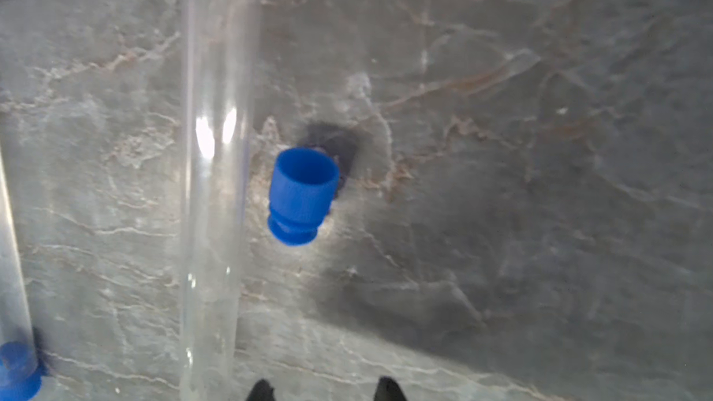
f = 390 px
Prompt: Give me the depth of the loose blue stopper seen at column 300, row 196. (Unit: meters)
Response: roughly 0.09m

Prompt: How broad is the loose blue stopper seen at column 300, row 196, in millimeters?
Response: roughly 15mm

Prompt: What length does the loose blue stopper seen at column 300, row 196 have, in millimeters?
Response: roughly 22mm

